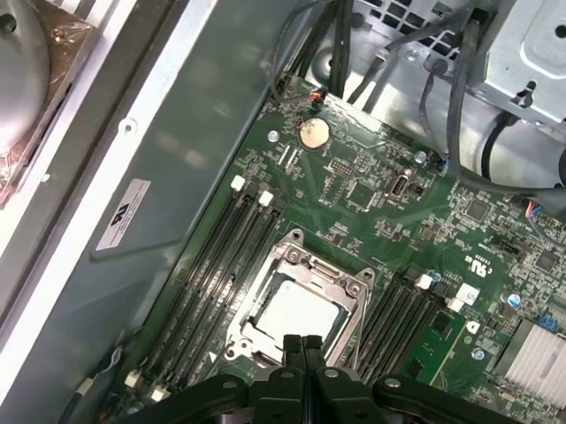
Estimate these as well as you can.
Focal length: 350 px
Which of these two is further from the camera: the spot at column 448, row 351, the spot at column 462, row 135? Answer: spot at column 462, row 135
At what distance from the camera does the spot at column 16, row 70 appear, in centimetres? A rough figure will do. Answer: 24
What's the range from the camera to the cpu cover @ column 352, row 284, in centimetres? A rough figure will do. Answer: 23
Please report the distance between the lens and the spot at column 319, row 279. Measure in centimetres. A rough figure will do. Answer: 23
Checking: how far is the cpu cover @ column 352, row 284 from the spot at column 448, row 351, in centimetres? A rough figure will do. Answer: 7
For this image, determine the depth of the spot at column 218, row 250. Measure in centimetres. A rough figure will do. Answer: 24
Quick one: depth of the spot at column 210, row 365, in centimetres? A rough figure will do. Answer: 24
What distance is there between the spot at column 462, row 135 and the spot at column 218, row 250, in centimetres? A rough figure will do. Answer: 19
